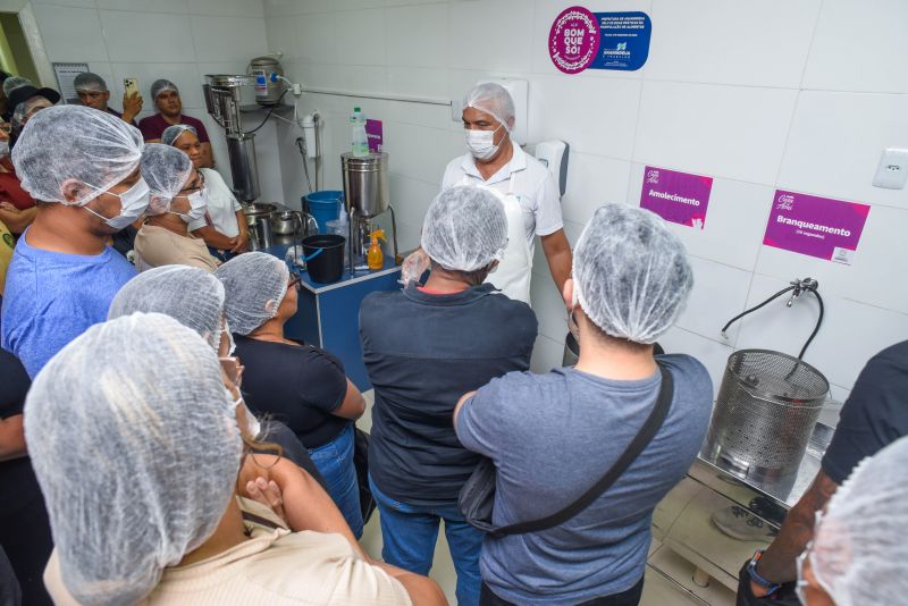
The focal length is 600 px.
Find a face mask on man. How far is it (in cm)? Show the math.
Position in the image: (127, 205)
Edge pixels: (106, 222), (148, 188)
Apparent span = sqrt((148 - 106)^2 + (222 - 188)^2) = 54 px
Real span: about 12.7 cm
Distance = focal length * real span / apparent span = 600 * 12.7 / 54 = 141.1 cm
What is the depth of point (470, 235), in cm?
127.5
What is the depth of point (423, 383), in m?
1.159
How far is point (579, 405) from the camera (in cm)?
90.1
